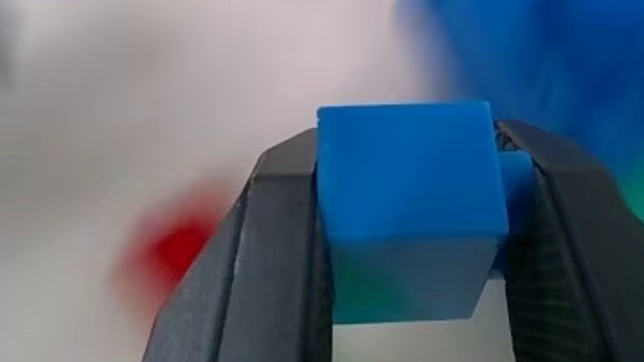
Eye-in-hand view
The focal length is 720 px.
To fit around the small blue block at (412, 204), the fingers should spread 0.8 inches.
The small blue block at (412, 204) lies at roughly 3.0 inches from the camera.
